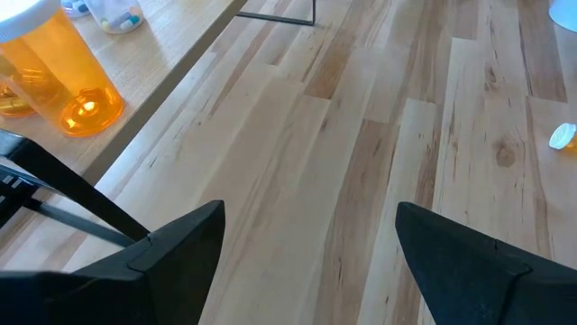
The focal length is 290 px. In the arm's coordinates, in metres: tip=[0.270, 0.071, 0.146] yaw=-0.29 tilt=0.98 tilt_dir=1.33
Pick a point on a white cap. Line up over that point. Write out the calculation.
White cap: pixel (562, 136)
Spot straight below the gripper: (318, 303)
Offset right in the image ≈ 0.261 m
Offset up in the image ≈ 0.149 m
Image right, in the arm's axes = (cos(yaw), sin(yaw)) = (cos(-0.29), sin(-0.29)) = (0.958, -0.286)
Image up, in the arm's axes = (-sin(yaw), cos(yaw)) = (0.286, 0.958)
Move = offset right × image right + offset up × image up = 0.261 × (0.958, -0.286) + 0.149 × (0.286, 0.958) = (0.293, 0.068) m
New position = tip + move = (0.270, 0.071) + (0.293, 0.068) = (0.563, 0.139) m
Length of the move = √(0.293² + 0.068²) = 0.301 m
Lined up to begin with (within 0.02 m)? 0.301 ≥ 0.02, so no
